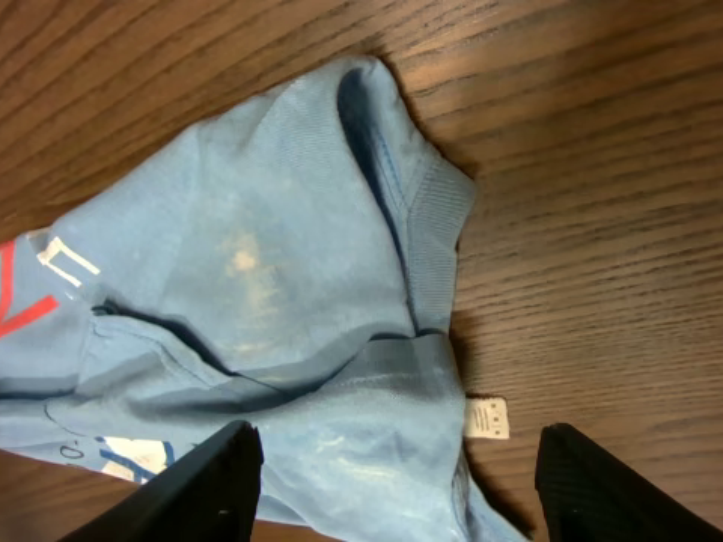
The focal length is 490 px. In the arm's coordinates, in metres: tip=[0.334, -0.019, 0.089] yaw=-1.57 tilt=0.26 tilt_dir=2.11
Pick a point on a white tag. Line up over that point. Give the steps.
White tag: at (487, 419)
Going straight down, the gripper lands at: (460, 227)
Error right in the image: about 0.019 m
Error up in the image: about -0.093 m
Image right, in the arm's axes = (cos(yaw), sin(yaw)) = (cos(-1.57), sin(-1.57)) = (0.001, -1.000)
Image up, in the arm's axes = (-sin(yaw), cos(yaw)) = (1.000, 0.001)
Move = error right * image right + error up * image up = 0.019 * (0.001, -1.000) + (-0.093) * (1.000, 0.001) = (-0.093, -0.019) m
New position = tip + move = (0.334, -0.019) + (-0.093, -0.019) = (0.241, -0.038) m
Distance to move = sqrt((-0.093)^2 + (-0.019)^2) = 0.095 m
Lined up already (within 0.02 m)? 0.095 >= 0.02, so no
